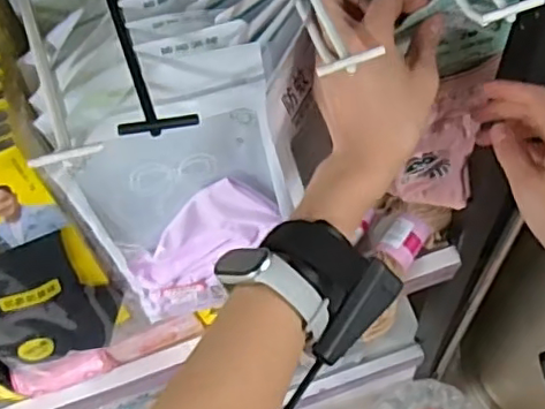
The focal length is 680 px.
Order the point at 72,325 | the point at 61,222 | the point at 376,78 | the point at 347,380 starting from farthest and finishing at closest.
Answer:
the point at 347,380, the point at 72,325, the point at 61,222, the point at 376,78

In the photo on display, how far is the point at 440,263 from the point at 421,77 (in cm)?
34.4

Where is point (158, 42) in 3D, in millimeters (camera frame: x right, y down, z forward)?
(-71, -101, 434)

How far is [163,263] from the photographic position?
555 millimetres

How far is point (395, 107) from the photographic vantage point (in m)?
0.397

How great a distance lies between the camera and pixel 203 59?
0.413 m

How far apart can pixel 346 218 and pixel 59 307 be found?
285 mm

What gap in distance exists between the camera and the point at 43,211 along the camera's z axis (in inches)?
18.81

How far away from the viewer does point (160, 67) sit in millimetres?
407

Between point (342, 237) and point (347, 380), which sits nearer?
point (342, 237)

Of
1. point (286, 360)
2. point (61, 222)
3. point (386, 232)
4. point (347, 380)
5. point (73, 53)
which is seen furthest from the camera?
point (347, 380)

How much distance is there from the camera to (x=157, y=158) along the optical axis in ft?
1.528

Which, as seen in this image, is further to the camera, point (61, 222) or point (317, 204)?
point (61, 222)

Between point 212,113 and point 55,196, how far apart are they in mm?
124

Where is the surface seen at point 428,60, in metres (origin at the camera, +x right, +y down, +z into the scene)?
(0.095, -0.088, 0.415)

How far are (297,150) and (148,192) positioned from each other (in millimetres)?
111

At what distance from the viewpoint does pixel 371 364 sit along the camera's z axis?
39.55 inches

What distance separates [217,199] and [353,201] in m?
0.156

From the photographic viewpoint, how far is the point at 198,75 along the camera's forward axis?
16.31 inches

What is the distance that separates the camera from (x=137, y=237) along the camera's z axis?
20.75 inches

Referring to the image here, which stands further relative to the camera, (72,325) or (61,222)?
(72,325)

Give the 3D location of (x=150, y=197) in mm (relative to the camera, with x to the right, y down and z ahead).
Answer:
(-87, -5, 492)

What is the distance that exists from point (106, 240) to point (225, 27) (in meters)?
0.188
